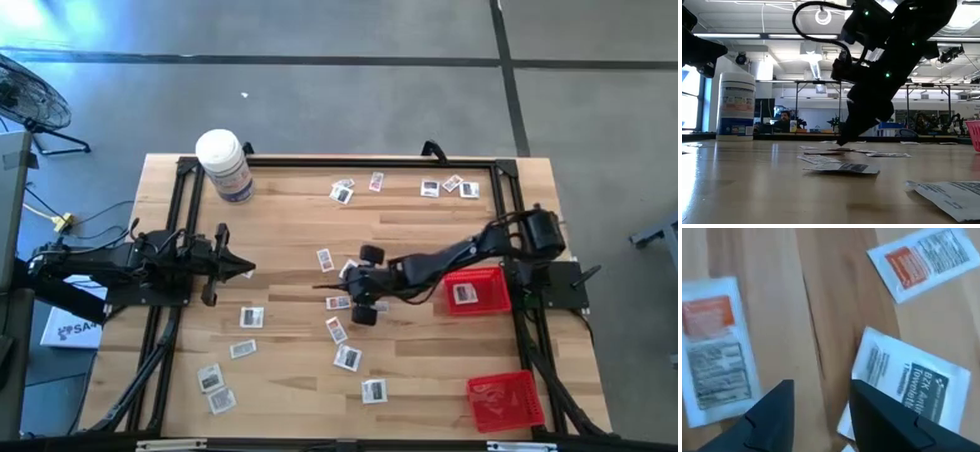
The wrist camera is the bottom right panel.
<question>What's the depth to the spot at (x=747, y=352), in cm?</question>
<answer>11.7 cm.</answer>
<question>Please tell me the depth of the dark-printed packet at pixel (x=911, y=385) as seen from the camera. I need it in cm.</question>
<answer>13.4 cm.</answer>
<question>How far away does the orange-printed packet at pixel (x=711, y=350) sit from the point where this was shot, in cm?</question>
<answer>11.3 cm.</answer>
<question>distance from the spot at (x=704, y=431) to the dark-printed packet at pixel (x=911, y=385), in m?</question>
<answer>0.092 m.</answer>
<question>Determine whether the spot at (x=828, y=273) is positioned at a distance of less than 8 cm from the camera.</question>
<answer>No.</answer>
